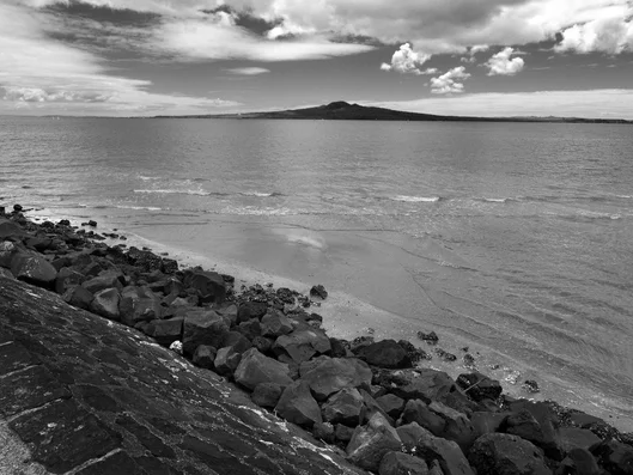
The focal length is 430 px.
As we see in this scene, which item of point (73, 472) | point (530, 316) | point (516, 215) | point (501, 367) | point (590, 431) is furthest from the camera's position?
point (516, 215)

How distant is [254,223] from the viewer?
22966 mm

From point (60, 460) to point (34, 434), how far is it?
0.43m

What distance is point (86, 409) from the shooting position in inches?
160

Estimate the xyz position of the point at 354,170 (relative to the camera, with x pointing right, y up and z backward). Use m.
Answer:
(4.07, 7.18, -46.34)

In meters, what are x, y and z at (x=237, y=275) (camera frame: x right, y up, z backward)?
(-2.79, -1.35, -15.10)

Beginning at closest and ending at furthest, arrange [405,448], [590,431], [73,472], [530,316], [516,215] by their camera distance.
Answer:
[73,472]
[405,448]
[590,431]
[530,316]
[516,215]

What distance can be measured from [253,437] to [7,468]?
2.85 m

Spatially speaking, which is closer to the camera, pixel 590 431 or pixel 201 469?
pixel 201 469

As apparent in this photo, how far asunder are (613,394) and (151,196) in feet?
89.6

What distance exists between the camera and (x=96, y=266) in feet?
39.4

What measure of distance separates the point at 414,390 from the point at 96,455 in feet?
20.1

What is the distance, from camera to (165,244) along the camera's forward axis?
18670 millimetres

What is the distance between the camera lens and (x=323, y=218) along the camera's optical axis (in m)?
24.6

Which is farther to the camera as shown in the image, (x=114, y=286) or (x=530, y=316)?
(x=530, y=316)

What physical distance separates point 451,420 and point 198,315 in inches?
215

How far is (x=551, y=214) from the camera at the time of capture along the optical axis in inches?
1049

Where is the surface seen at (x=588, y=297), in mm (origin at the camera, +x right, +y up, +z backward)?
(8792, -1939, -14270)

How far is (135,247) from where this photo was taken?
17.4 m

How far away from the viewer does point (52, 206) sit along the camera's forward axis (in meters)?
25.8

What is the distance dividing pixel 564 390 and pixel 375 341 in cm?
426

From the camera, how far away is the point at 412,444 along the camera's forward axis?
21.2 ft

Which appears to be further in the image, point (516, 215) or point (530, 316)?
point (516, 215)
